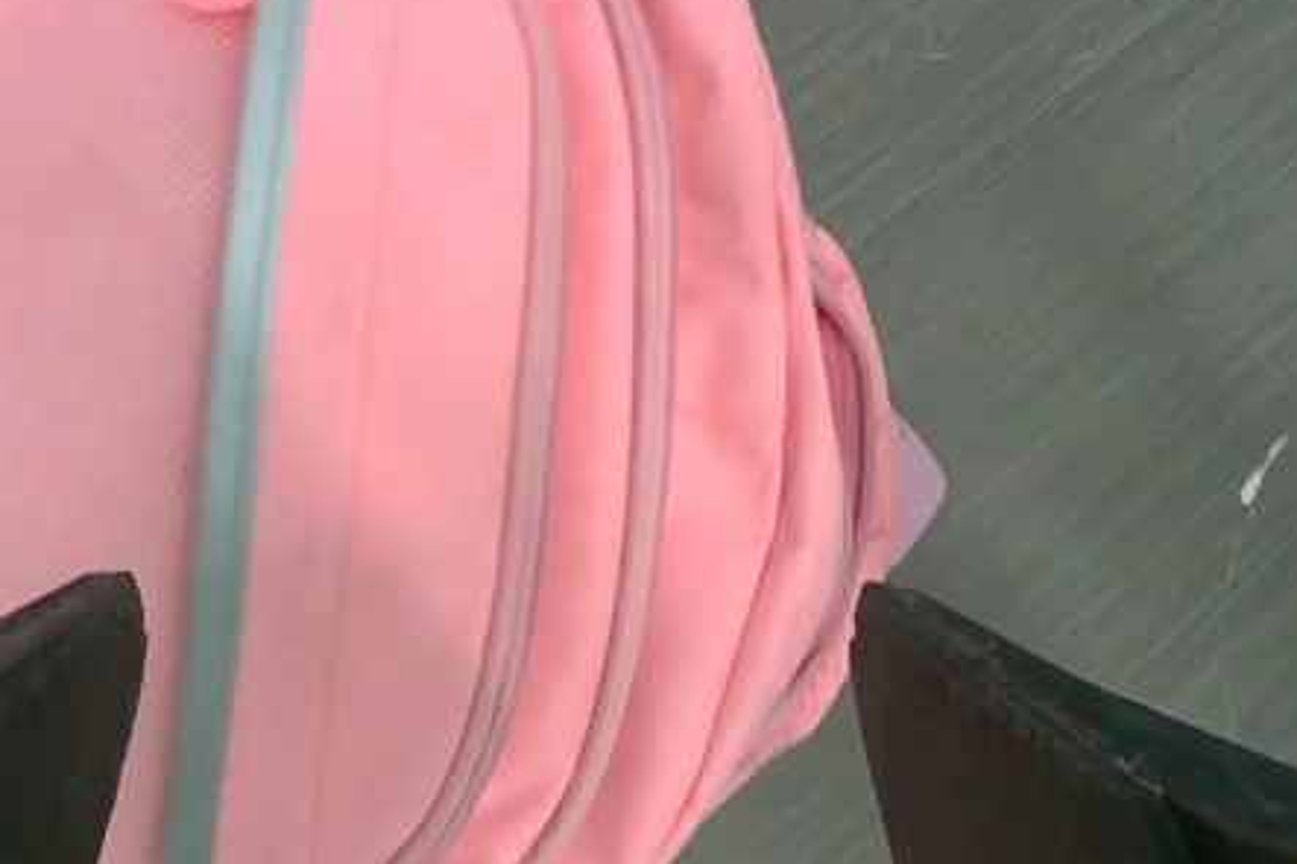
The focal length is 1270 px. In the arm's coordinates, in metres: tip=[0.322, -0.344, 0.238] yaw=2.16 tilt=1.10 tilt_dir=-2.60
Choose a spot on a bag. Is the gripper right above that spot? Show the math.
Bag: at (7, 185)
Spot straight below the gripper: (444, 659)
Offset right in the picture: about -0.087 m
Offset up in the picture: about 0.089 m
Picture right, in the arm's axes = (cos(yaw), sin(yaw)) = (cos(2.16), sin(2.16)) = (-0.556, 0.831)
Picture up, in the arm's axes = (-sin(yaw), cos(yaw)) = (-0.831, -0.556)
Move = offset right * picture right + offset up * picture up = -0.087 * (-0.556, 0.831) + 0.089 * (-0.831, -0.556) = (-0.026, -0.122) m
Goal = tip + move = (0.322, -0.344) + (-0.026, -0.122) = (0.296, -0.466) m
Length of the move = sqrt((-0.026)^2 + (-0.122)^2) = 0.125 m
Lined up (within 0.02 m)? 0.125 >= 0.02, so no
